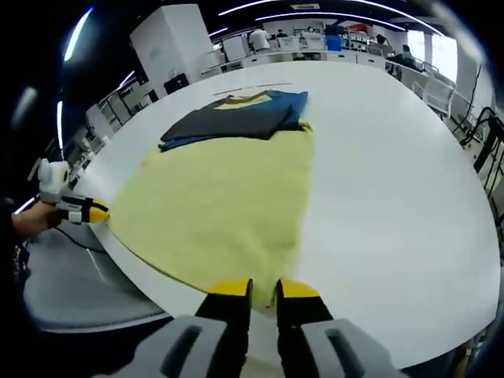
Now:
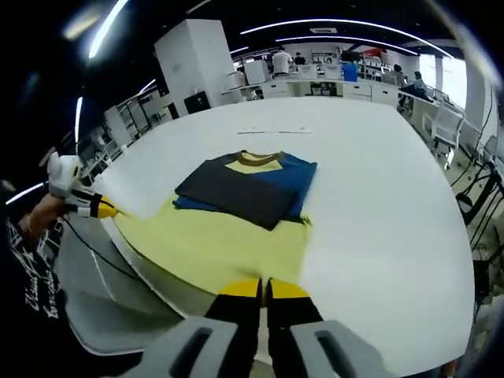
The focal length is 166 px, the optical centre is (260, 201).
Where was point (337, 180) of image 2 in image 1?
[332, 113]
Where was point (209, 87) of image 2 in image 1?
[189, 68]
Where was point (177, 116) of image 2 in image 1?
[157, 99]
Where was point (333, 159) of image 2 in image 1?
[324, 99]
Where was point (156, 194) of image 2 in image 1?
[132, 163]
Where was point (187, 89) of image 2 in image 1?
[167, 73]
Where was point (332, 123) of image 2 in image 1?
[319, 75]
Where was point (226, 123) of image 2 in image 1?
[206, 90]
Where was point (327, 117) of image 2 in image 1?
[313, 72]
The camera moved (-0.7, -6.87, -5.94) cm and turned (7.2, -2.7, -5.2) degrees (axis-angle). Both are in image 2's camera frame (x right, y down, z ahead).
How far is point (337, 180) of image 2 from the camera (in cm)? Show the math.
Same point in image 1: (332, 113)
Lens distortion: too large to triangulate
Estimated depth ~ 31.5 cm
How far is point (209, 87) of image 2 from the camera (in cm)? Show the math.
Same point in image 1: (189, 68)
Lens distortion: too large to triangulate
Estimated depth ~ 227.0 cm
